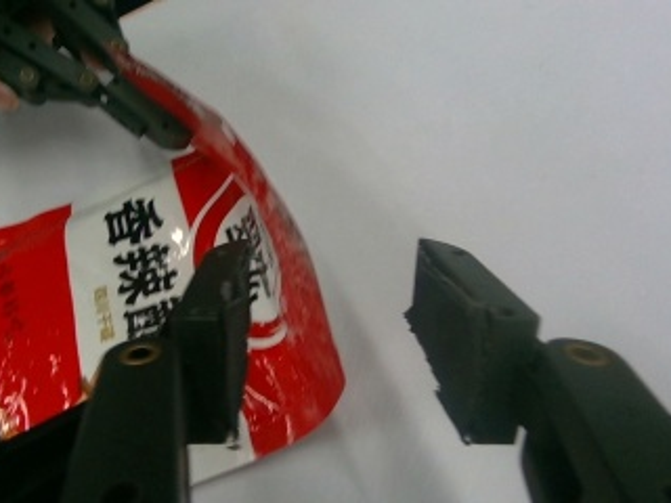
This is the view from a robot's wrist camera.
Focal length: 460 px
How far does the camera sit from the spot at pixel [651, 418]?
The spot at pixel [651, 418] sits about 2.4 inches away.
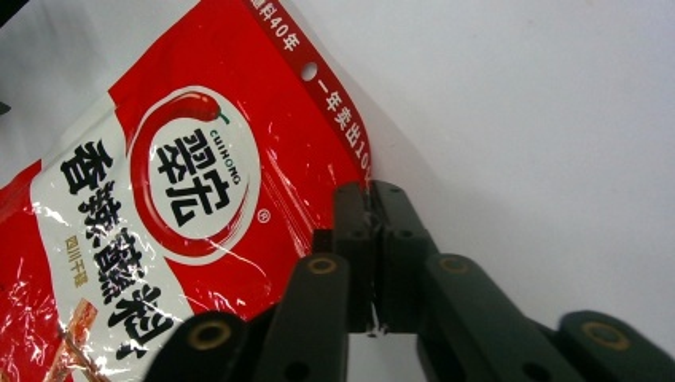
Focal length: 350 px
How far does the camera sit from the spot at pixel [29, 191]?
The spot at pixel [29, 191] sits about 7.0 inches away.
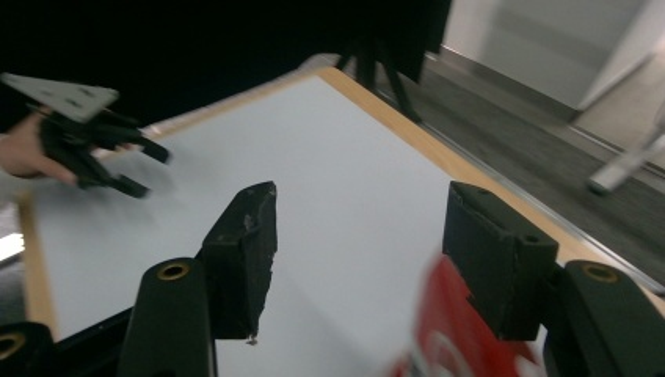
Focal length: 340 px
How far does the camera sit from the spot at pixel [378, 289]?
The spot at pixel [378, 289] sits about 15.2 inches away.
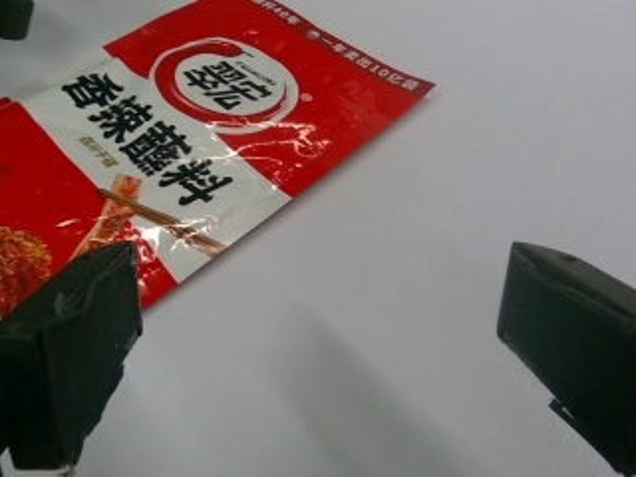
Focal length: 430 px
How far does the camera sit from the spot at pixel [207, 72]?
The spot at pixel [207, 72] sits about 8.8 inches away.
